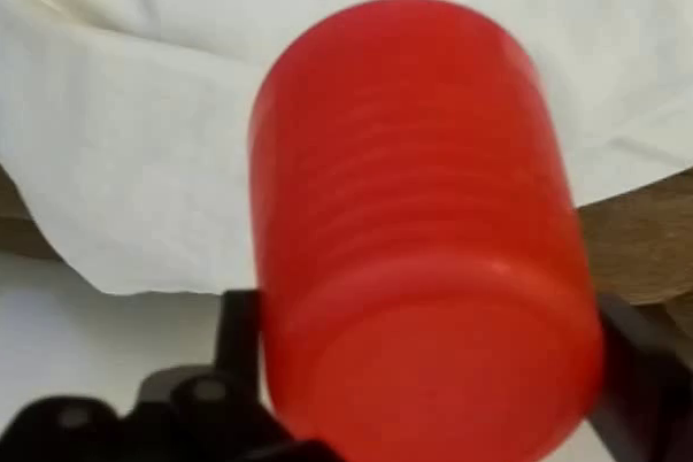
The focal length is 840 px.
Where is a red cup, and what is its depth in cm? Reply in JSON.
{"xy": [423, 275], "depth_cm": 13.0}
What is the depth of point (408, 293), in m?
0.130
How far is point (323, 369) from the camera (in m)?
0.138
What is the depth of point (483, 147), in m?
0.148
